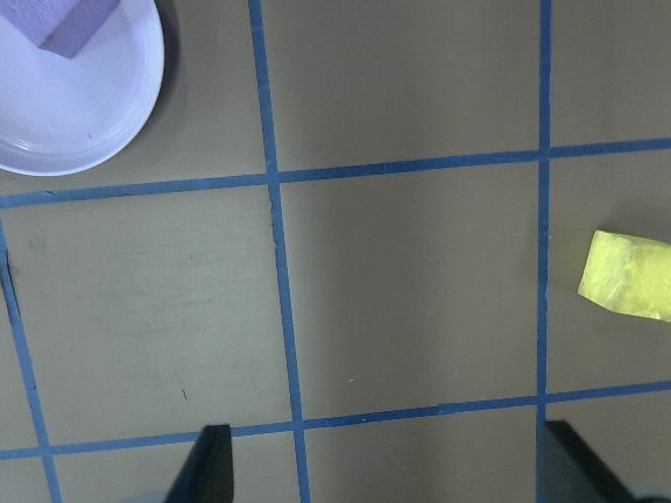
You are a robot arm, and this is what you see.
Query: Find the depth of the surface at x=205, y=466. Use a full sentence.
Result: The surface at x=205, y=466 has a depth from the camera of 12.4 cm.
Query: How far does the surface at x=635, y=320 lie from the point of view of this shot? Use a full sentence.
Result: The surface at x=635, y=320 sits 51.2 cm from the camera.
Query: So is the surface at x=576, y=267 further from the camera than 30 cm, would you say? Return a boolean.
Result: true
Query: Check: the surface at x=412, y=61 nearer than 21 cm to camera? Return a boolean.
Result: false
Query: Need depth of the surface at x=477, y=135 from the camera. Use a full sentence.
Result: In this image, the depth of the surface at x=477, y=135 is roughly 46.5 cm.
